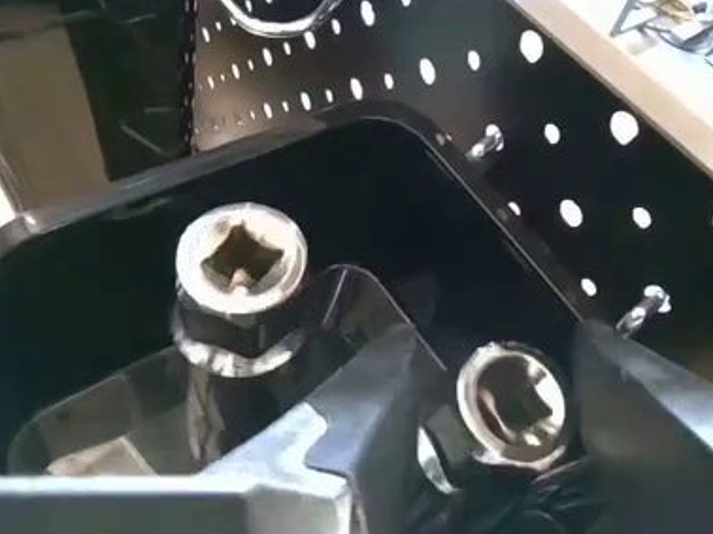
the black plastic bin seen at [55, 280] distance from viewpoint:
11.1 centimetres
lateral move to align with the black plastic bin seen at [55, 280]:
left by 8.2 centimetres
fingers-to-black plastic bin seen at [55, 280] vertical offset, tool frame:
up by 1.1 centimetres
